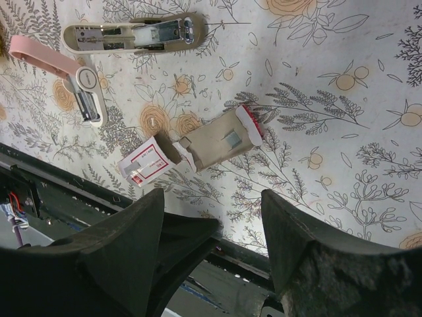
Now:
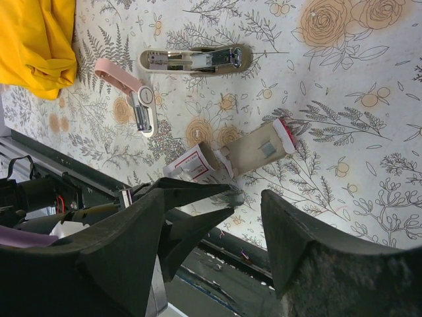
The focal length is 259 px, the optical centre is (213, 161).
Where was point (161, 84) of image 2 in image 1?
[104, 63]
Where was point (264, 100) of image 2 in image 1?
[224, 82]
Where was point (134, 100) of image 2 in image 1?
[73, 84]
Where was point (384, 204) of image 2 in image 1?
[360, 197]
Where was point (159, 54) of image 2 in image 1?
[91, 29]
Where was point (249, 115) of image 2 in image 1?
[209, 100]
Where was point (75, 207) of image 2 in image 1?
[31, 204]
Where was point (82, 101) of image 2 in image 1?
[16, 84]
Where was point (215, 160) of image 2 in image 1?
[176, 152]
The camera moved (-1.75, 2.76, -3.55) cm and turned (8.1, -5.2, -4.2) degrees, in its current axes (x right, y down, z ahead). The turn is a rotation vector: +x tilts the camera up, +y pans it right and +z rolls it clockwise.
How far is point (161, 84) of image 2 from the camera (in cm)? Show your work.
Match in image 1: (104, 63)
Lens distortion: small
Without the rotation = (104, 63) rotated by (-8.1, 5.2, 4.2) degrees = (140, 99)
Parallax in x = 140 - 161 = -21 px
Pixels from centre = 140 - 213 = -73 px
Depth = (focal length × move right - pixels from centre × move ahead) / parallax = (259 × (-1.75) - (-73) × (-3.55)) / (-21) = (-453.25 - 259.15) / (-21) = -712.4 / (-21) = 33.9 cm
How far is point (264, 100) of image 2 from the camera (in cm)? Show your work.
Match in image 1: (224, 82)
Lens distortion: small
Without the rotation = (224, 82) rotated by (-8.1, 5.2, 4.2) degrees = (251, 122)
Parallax in y = 122 - 100 = 22 px
Pixels from centre = 122 - 161 = -39 px
Depth = (focal length × move down - pixels from centre × move ahead) / parallax = (259 × 2.76 - (-39) × (-3.55)) / 22 = (714.84 - 138.45) / 22 = 576.39 / 22 = 26.2 cm
